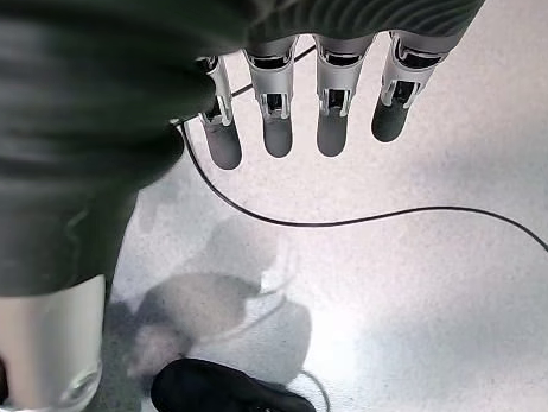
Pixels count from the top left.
- Find the distance between the spot at pixel (110, 252) and the camera. No need to be exact. Say it as you would aloud.
- Seven centimetres.
- Which object, the spot at pixel (132, 192) or the spot at pixel (380, 309), has more distance to the camera?
- The spot at pixel (380, 309).
- At what distance from the camera does the spot at pixel (305, 311) appear? No need to be exact. Say it as you would aloud.
- Fifty centimetres.
